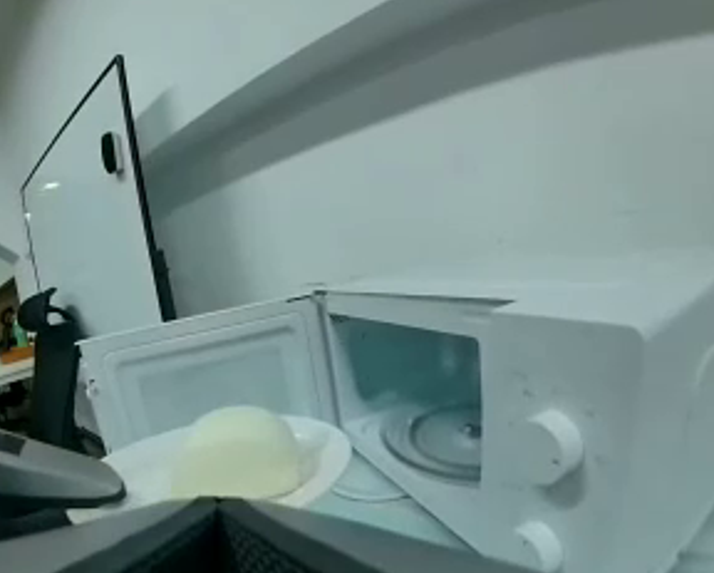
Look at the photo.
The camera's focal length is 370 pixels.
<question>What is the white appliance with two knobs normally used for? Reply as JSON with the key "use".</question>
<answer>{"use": "heating food"}</answer>
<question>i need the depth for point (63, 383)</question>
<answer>Roughly 105.6cm.</answer>
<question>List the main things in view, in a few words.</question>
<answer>Microwave, plate, pale rounded item, whiteboard, chair, gripper</answer>
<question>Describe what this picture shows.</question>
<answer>A gripper is near a white plate with a pale, rounded item on it, in front of a white microwave with its door open, with a whiteboard and an office chair in the background.</answer>
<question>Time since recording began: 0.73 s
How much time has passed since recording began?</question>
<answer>0.73 s have passed since recording began.</answer>
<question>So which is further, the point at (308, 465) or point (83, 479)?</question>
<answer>The point at (308, 465).</answer>
